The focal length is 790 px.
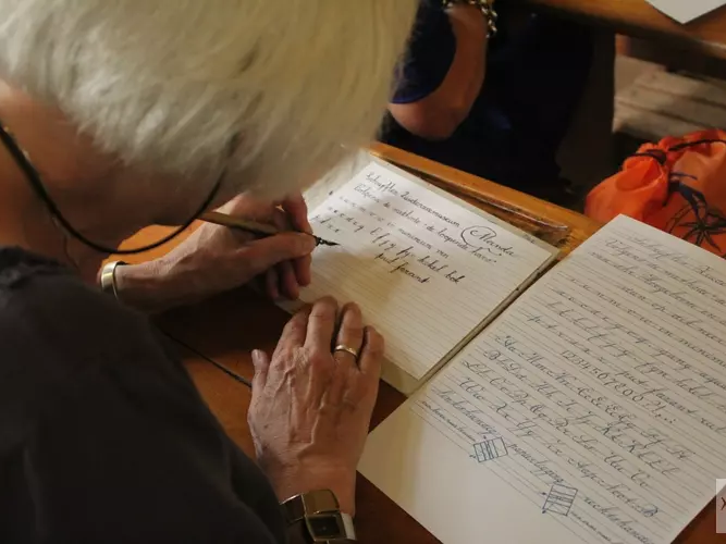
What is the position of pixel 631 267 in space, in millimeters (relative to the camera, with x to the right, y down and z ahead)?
(278, -5, 815)

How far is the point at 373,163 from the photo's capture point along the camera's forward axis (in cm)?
103

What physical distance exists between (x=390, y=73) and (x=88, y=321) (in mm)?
303

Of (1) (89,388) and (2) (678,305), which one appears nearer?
(1) (89,388)

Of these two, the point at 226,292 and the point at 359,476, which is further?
the point at 226,292

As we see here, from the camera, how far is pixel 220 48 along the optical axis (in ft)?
1.83

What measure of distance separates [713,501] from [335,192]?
572 mm

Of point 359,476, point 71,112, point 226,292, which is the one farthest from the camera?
point 226,292

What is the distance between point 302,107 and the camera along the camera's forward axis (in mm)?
604

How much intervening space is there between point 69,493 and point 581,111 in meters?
1.36

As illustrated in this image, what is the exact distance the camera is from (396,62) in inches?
25.4

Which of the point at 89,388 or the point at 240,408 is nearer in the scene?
the point at 89,388

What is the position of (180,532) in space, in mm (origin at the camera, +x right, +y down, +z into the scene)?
(-118, 168, 512)

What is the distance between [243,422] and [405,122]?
2.11 ft

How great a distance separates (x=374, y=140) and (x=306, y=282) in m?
0.24

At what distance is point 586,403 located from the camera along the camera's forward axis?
0.71 meters

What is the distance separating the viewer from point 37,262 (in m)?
0.54

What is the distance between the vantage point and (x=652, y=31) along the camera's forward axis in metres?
1.05

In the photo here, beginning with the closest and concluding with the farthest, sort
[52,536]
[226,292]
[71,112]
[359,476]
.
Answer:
[52,536] < [71,112] < [359,476] < [226,292]

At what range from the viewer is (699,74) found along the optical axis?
2.12 meters

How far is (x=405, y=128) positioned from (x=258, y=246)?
1.58 ft

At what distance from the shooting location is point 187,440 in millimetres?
543

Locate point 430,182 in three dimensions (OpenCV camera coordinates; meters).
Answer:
(0.08, -0.11, 0.99)
